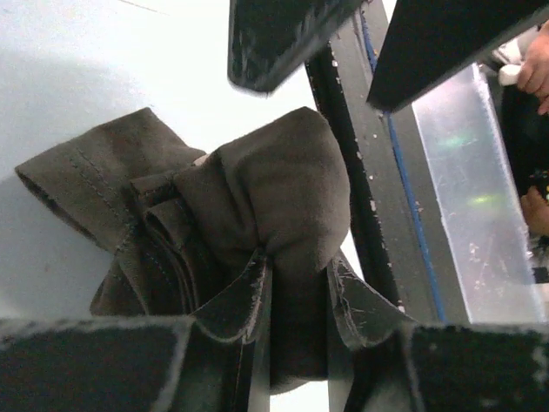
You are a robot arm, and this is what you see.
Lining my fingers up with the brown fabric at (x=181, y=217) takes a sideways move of 4.1 centimetres left.
